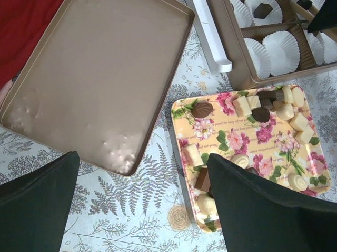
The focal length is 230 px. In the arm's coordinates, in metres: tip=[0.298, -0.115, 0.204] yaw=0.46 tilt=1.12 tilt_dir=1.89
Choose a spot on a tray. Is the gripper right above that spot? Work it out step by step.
Tray: at (234, 142)
Spot straight below the gripper: (108, 169)
Error right in the image ≈ 0.215 m
Error up in the image ≈ 0.049 m
Image right, in the arm's axes = (cos(yaw), sin(yaw)) = (cos(0.46), sin(0.46)) = (0.896, 0.444)
Image up, in the arm's axes = (-sin(yaw), cos(yaw)) = (-0.444, 0.896)
Move = error right · image right + error up · image up = 0.215 · (0.896, 0.444) + 0.049 · (-0.444, 0.896) = (0.171, 0.139) m
New position = tip + move = (0.298, -0.115) + (0.171, 0.139) = (0.469, 0.024) m
Distance to move = √(0.171² + 0.139²) = 0.220 m
Lined up (within 0.02 m)? 0.220 ≥ 0.02, so no
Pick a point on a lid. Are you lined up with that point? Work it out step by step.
Lid: at (97, 85)
Spot straight below the gripper: (108, 169)
Error right in the image ≈ -0.023 m
Error up in the image ≈ 0.129 m
Image right, in the arm's axes = (cos(yaw), sin(yaw)) = (cos(0.46), sin(0.46)) = (0.896, 0.444)
Image up, in the arm's axes = (-sin(yaw), cos(yaw)) = (-0.444, 0.896)
Move = error right · image right + error up · image up = -0.023 · (0.896, 0.444) + 0.129 · (-0.444, 0.896) = (-0.078, 0.105) m
New position = tip + move = (0.298, -0.115) + (-0.078, 0.105) = (0.220, -0.010) m
Distance to move = √((-0.078)² + 0.105²) = 0.131 m
Lined up (within 0.02 m)? 0.131 ≥ 0.02, so no
